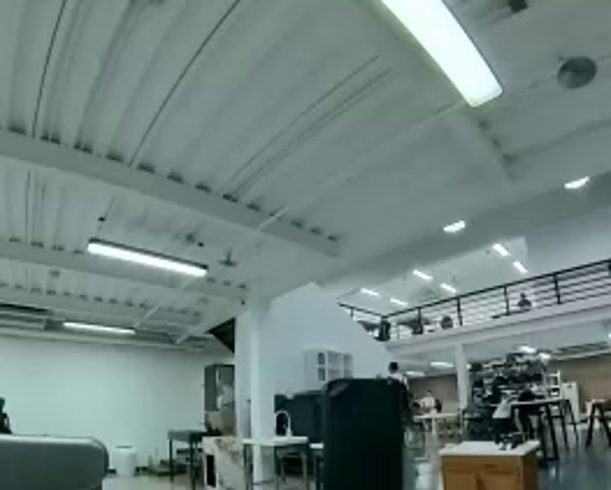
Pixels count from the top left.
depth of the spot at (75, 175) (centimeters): 246
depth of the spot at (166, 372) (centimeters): 587
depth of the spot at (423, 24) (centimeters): 139
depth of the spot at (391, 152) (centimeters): 261
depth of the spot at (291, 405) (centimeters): 410
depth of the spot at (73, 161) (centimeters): 246
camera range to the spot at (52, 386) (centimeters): 514
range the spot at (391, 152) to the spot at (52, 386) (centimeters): 627
